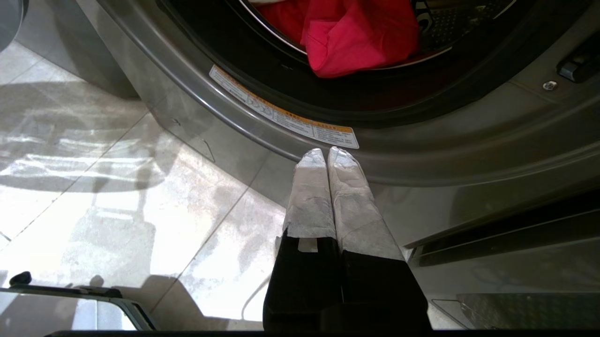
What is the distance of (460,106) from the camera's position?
273 mm

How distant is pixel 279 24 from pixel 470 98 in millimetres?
329

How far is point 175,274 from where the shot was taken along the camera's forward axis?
0.653m

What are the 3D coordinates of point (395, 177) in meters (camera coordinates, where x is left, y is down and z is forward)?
(-0.117, 0.009, 0.371)

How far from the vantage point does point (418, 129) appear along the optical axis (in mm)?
329

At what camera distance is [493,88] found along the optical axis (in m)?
0.244

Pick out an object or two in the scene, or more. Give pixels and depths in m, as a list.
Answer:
- warning sticker (285, 119): 0.445 m

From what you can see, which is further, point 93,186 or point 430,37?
point 93,186

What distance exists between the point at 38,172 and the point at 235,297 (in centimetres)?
55.4

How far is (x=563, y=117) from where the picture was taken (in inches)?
9.03

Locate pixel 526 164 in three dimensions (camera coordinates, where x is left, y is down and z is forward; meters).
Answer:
(-0.188, -0.004, 0.249)

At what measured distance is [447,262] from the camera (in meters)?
0.505

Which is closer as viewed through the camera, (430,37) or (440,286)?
(430,37)

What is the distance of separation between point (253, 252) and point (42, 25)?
0.660 meters

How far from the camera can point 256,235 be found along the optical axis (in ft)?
2.300

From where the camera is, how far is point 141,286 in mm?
638

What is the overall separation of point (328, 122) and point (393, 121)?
0.089m
